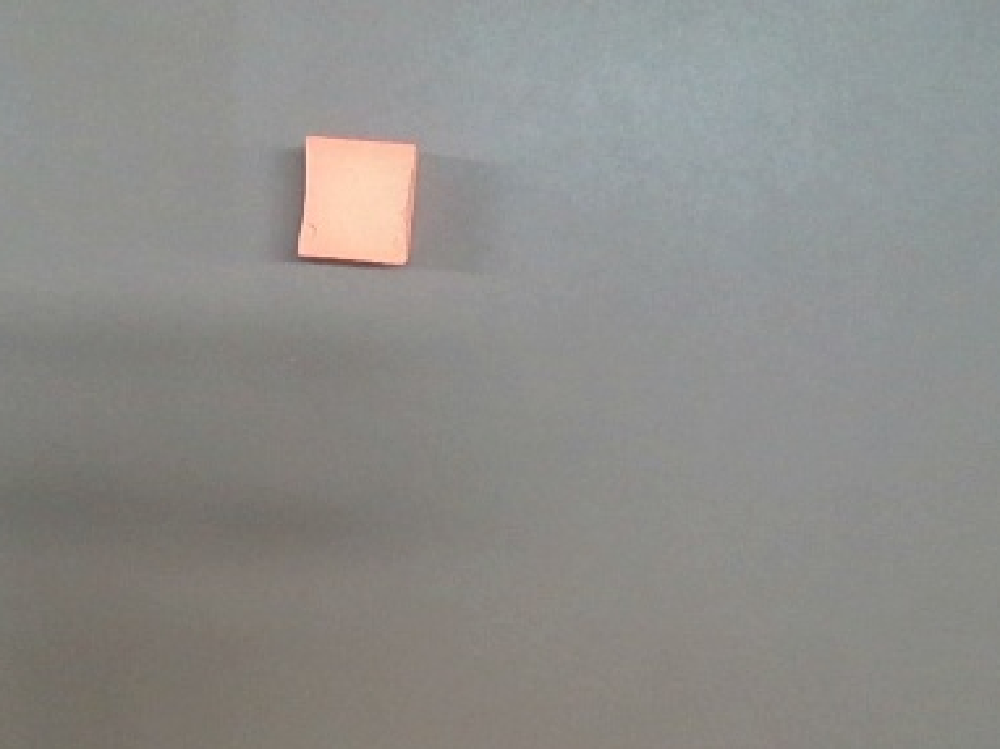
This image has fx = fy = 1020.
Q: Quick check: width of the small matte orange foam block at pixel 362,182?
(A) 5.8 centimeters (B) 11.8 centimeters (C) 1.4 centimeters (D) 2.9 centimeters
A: A
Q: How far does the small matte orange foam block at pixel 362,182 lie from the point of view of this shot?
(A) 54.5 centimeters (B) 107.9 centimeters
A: A
